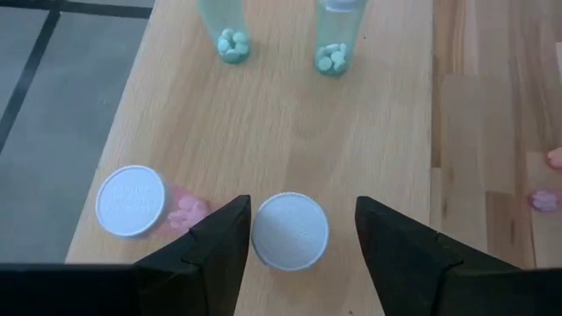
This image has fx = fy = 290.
Operator: Which way, right or left in the camera's view, would the white cap @ (291,229) move if kicked on the side turned toward the pink bottle @ (145,206)?
Robot: right
Operator: In a mirrored copy of the camera image, which side of the pink bottle @ (145,206) would the white cap @ (291,229) appear on: right or left?
Robot: left
